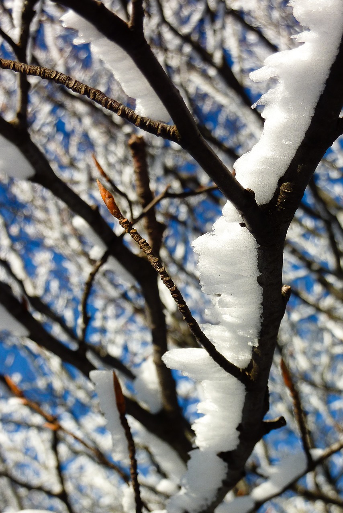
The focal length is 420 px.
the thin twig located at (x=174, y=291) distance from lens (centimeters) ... 15.3
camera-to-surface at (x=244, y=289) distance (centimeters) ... 16.9
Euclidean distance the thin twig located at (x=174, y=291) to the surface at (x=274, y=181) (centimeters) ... 5.4
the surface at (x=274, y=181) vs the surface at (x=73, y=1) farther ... surface at (x=274, y=181)
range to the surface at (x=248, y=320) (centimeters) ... 17.4
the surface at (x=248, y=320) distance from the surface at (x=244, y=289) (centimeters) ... 1.4
